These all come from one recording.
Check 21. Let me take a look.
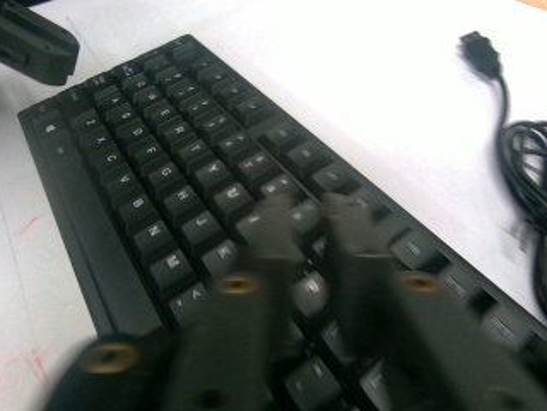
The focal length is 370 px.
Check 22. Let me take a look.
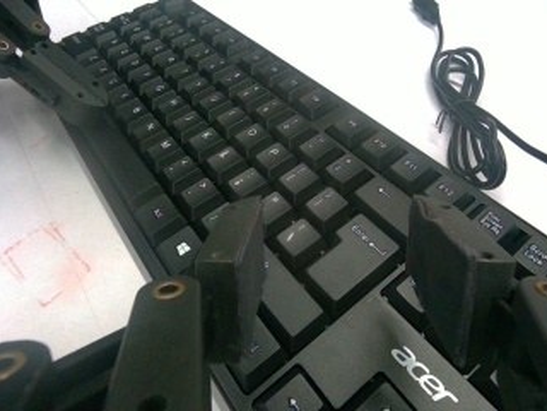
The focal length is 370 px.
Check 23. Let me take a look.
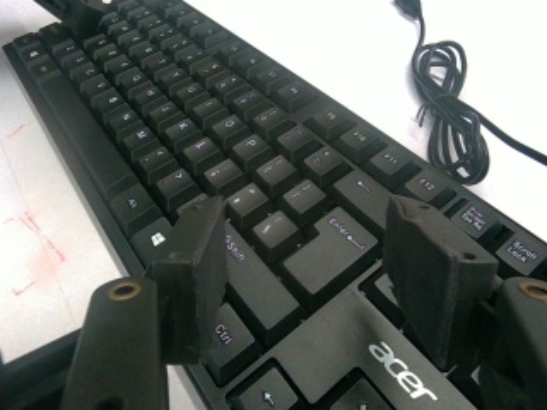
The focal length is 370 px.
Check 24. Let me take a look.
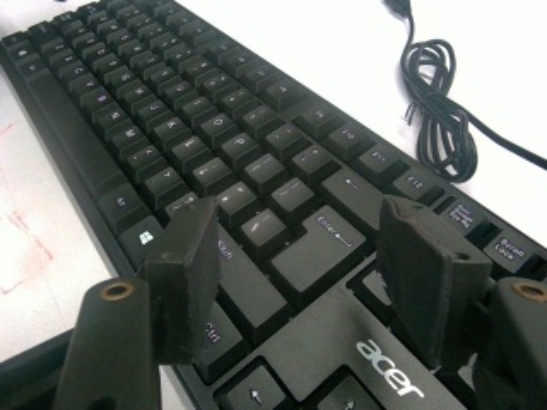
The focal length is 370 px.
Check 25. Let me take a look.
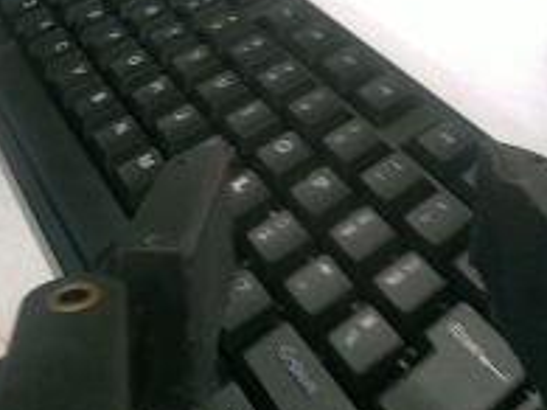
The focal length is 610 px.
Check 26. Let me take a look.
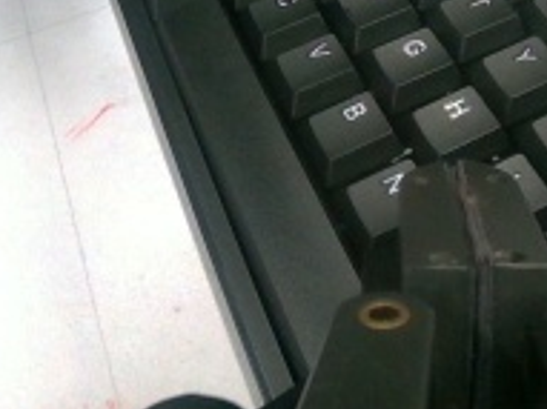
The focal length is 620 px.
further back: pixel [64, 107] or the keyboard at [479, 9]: pixel [64, 107]
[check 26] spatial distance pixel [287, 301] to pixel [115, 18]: 4 inches
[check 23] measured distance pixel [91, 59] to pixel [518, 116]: 10 inches
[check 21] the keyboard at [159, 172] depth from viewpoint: 7 inches
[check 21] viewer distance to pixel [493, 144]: 8 inches
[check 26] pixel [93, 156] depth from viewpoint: 6 inches
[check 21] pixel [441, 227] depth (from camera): 7 inches
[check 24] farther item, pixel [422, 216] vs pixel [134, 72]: pixel [134, 72]
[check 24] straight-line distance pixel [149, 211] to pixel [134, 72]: 4 inches
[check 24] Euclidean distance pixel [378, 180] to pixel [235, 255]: 3 inches
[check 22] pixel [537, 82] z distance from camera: 9 inches
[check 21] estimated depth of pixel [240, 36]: 11 inches
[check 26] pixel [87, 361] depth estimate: 5 inches
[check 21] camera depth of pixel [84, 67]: 11 inches
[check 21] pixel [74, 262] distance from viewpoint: 6 inches
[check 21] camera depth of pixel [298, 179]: 7 inches
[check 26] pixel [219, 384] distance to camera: 5 inches
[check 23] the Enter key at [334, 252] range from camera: 5 inches
